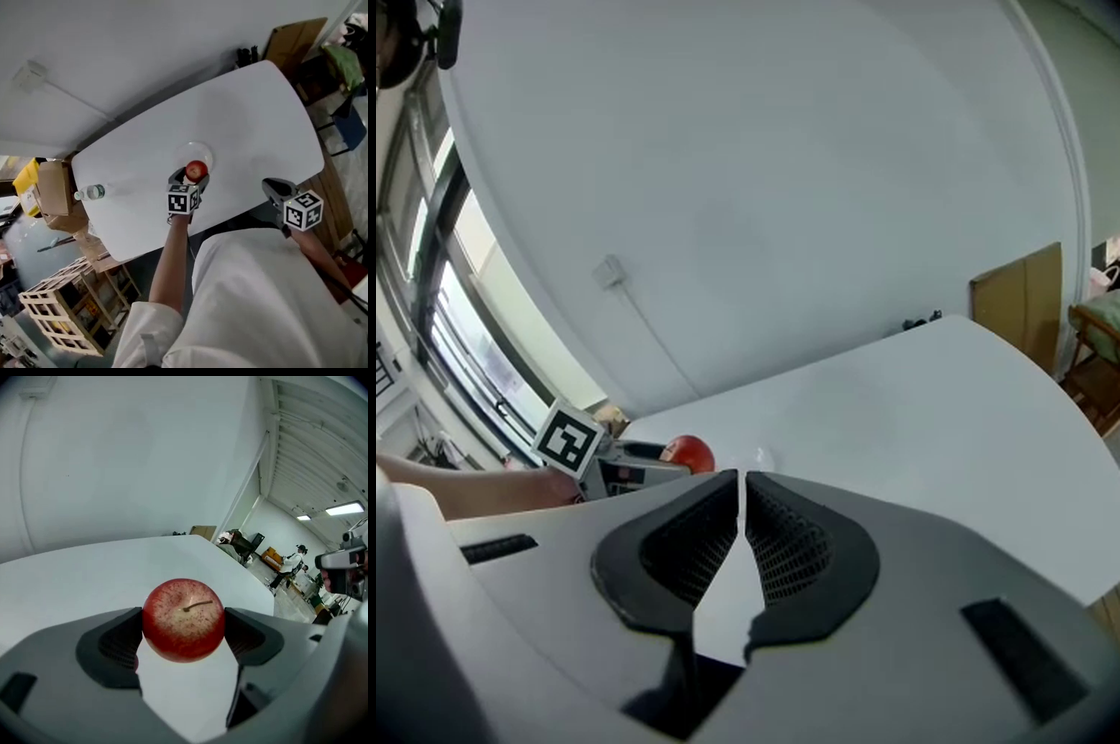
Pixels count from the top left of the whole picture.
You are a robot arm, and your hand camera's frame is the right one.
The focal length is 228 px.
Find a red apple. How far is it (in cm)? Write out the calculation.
Pixel: (692, 454)
Endpoints: (668, 444), (715, 463)
Size in the image = sqrt((715 - 668)^2 + (463 - 444)^2) = 51 px
Actual size: about 6.8 cm
Distance from the camera = focal length * actual size / size in the image = 228 * 6.8 / 51 = 30.4 cm
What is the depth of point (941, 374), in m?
0.341
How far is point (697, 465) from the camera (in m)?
0.274
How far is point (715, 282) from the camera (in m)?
0.623
